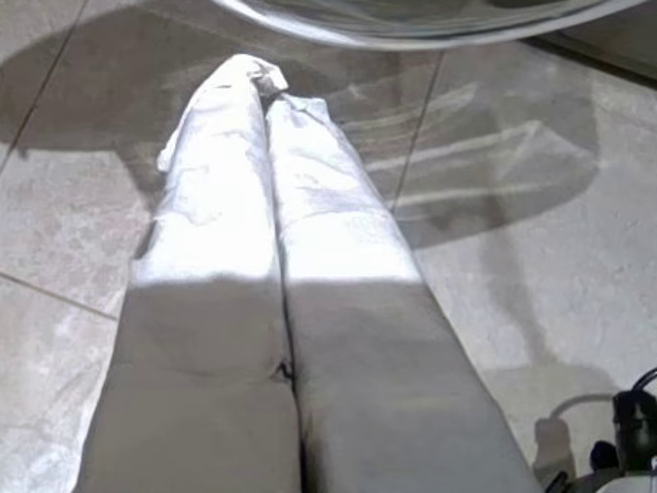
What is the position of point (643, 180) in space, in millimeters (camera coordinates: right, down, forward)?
(279, -63, 890)

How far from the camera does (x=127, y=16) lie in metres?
0.860

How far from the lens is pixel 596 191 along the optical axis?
0.879 m

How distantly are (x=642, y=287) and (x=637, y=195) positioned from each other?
85 mm

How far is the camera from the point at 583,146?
35.09 inches

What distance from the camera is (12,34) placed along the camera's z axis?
83.6 centimetres

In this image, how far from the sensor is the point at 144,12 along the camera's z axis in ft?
2.840

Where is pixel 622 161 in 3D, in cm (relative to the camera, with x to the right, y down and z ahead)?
(26.2, -8.0, 89.2)

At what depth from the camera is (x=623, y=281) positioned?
85.7 cm

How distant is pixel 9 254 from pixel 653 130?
0.597m

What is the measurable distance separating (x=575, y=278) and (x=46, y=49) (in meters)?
0.519

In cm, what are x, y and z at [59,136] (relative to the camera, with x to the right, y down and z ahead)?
(-24.5, -10.0, 81.3)

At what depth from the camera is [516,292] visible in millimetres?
837

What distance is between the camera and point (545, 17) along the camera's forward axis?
40.1 cm

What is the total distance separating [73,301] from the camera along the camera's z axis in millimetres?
771
